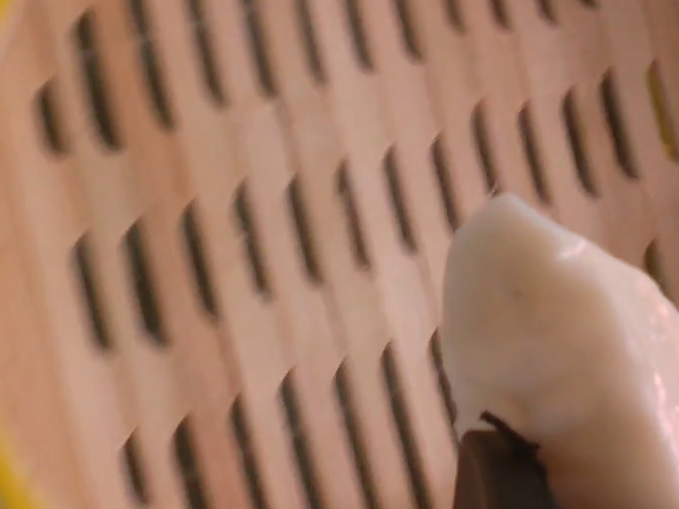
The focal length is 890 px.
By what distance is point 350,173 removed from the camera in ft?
0.795

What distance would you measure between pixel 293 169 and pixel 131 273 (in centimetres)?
5.1

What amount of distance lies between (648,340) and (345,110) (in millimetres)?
147

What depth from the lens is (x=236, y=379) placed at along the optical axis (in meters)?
0.229

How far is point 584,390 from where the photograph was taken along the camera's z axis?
10.3 centimetres

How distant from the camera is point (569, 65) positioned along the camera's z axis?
10.39 inches

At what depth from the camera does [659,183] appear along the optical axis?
0.879 ft

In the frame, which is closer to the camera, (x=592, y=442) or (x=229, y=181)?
(x=592, y=442)

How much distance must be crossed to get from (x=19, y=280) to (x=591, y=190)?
162mm

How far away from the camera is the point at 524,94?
259 mm

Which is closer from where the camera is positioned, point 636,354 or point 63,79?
point 636,354

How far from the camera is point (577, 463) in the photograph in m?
0.102

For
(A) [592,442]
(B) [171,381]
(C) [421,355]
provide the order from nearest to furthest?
(A) [592,442], (B) [171,381], (C) [421,355]

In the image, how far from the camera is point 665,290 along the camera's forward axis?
10.46 inches

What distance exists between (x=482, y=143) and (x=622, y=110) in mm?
43

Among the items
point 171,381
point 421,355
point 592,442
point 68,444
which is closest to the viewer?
point 592,442

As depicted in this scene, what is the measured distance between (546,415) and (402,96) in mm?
153

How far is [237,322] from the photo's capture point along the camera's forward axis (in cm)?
23.0

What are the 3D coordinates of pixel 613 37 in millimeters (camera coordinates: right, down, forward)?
(78, -62, 267)

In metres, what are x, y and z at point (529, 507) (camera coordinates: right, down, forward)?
(0.020, 0.027, 0.097)

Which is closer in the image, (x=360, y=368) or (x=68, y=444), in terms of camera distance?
(x=68, y=444)

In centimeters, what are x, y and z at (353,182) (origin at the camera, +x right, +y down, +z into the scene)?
(0.4, -1.9, 24.2)

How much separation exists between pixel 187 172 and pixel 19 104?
0.145 feet
